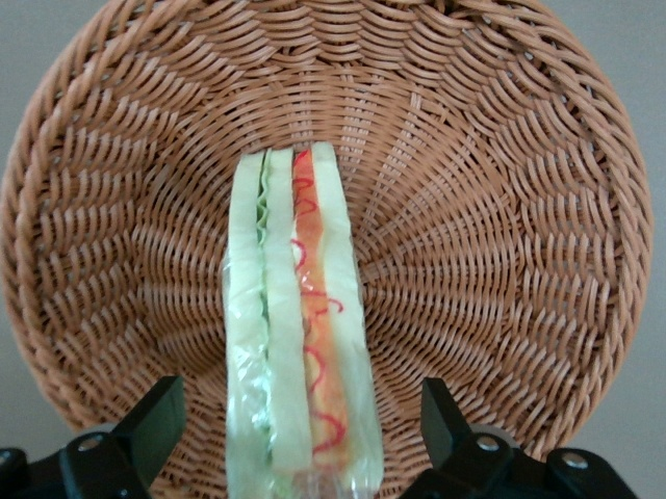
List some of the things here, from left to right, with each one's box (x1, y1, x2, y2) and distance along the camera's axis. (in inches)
brown wicker basket: [2, 0, 652, 498], 8.3 in
wrapped sandwich: [223, 142, 383, 499], 4.9 in

